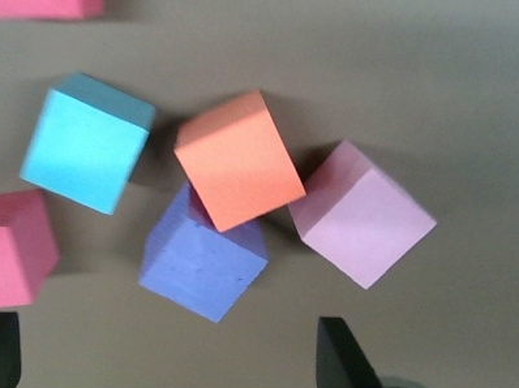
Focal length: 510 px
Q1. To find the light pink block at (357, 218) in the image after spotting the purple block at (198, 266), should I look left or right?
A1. right

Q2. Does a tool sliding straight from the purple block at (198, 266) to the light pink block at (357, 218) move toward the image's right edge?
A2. yes

